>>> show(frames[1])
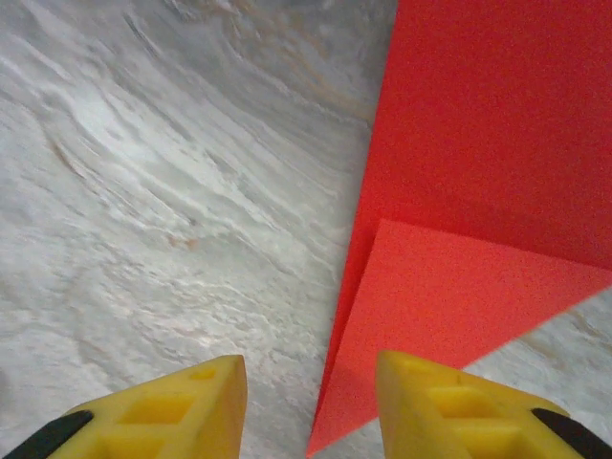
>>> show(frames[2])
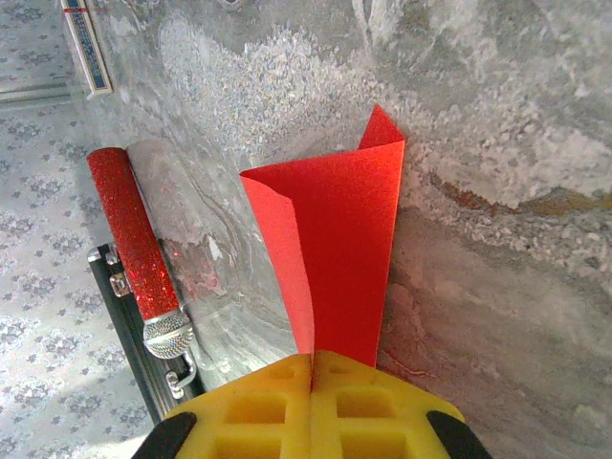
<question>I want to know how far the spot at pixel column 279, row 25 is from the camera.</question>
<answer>Approximately 0.116 metres.</answer>
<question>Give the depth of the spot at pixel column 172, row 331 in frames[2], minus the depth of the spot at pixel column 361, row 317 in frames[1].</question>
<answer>0.243 metres.</answer>
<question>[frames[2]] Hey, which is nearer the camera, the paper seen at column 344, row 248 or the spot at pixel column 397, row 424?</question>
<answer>The spot at pixel column 397, row 424.</answer>
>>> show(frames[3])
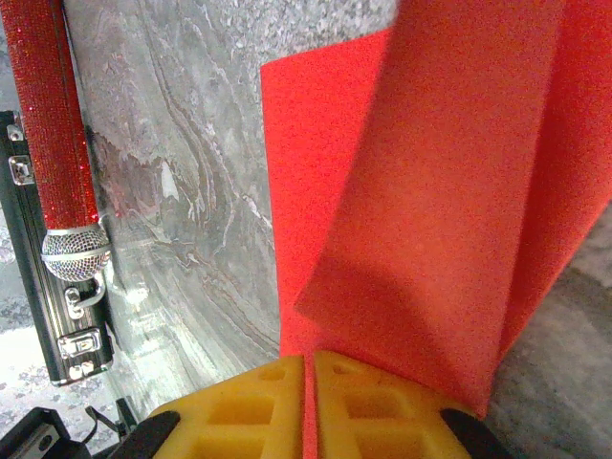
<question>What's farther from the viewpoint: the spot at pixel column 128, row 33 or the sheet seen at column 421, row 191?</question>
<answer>The spot at pixel column 128, row 33.</answer>
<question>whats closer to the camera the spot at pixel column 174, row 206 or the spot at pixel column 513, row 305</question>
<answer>The spot at pixel column 513, row 305.</answer>
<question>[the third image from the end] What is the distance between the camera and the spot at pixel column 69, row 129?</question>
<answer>Approximately 0.148 metres.</answer>
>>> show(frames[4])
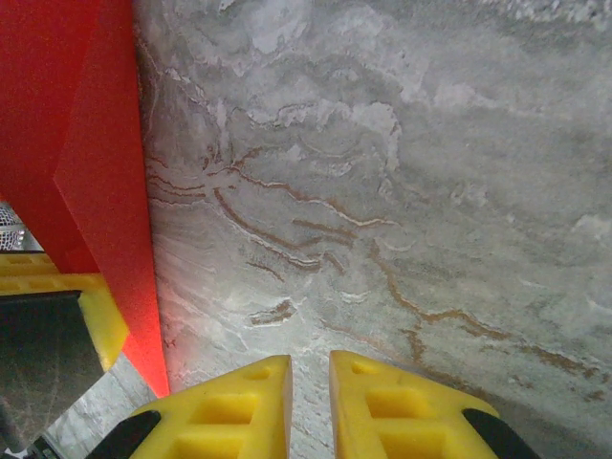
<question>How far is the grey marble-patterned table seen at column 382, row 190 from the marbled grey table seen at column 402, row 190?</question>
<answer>Approximately 0.005 metres.</answer>
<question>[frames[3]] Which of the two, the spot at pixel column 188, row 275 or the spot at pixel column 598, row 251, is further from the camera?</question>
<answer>The spot at pixel column 188, row 275.</answer>
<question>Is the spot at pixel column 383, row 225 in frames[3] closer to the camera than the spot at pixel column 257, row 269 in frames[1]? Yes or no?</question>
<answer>Yes.</answer>
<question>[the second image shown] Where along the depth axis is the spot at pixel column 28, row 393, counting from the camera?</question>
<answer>Approximately 0.629 metres.</answer>
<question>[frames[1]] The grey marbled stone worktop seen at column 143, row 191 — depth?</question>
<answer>Approximately 0.145 metres.</answer>
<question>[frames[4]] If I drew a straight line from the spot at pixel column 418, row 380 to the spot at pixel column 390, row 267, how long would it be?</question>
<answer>Approximately 0.030 metres.</answer>
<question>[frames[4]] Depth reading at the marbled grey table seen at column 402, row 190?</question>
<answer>Approximately 0.091 metres.</answer>
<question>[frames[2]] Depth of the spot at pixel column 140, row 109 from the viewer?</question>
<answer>Approximately 0.294 metres.</answer>
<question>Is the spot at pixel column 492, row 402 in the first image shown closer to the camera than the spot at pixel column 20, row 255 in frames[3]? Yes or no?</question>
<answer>Yes.</answer>
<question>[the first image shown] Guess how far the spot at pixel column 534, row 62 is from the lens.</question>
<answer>Approximately 0.128 metres.</answer>
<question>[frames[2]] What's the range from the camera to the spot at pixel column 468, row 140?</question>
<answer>Approximately 0.077 metres.</answer>
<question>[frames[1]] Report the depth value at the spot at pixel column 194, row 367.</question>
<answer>Approximately 0.083 metres.</answer>
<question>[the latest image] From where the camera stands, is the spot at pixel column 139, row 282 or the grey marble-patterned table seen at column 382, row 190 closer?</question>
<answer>The grey marble-patterned table seen at column 382, row 190.</answer>
